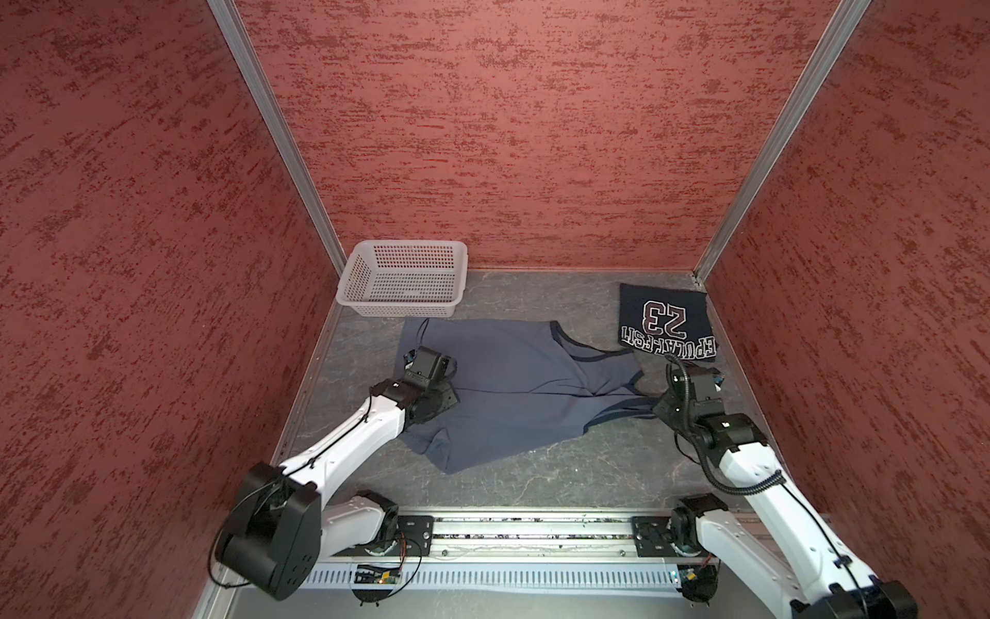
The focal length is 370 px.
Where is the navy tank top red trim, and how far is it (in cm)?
(676, 323), 108.3 cm
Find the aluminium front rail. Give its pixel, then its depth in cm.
(459, 536), 76.5 cm
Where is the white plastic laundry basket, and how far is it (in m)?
(414, 279), 1.205 m
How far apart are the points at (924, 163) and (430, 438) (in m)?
1.041
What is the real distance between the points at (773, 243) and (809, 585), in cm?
78.2
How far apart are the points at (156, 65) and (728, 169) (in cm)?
122.1
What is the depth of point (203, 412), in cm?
69.3
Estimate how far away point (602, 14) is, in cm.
73.1
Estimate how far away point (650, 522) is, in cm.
76.6
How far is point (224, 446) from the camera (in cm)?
74.0
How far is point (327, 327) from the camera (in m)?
1.148
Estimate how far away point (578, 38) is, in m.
0.761
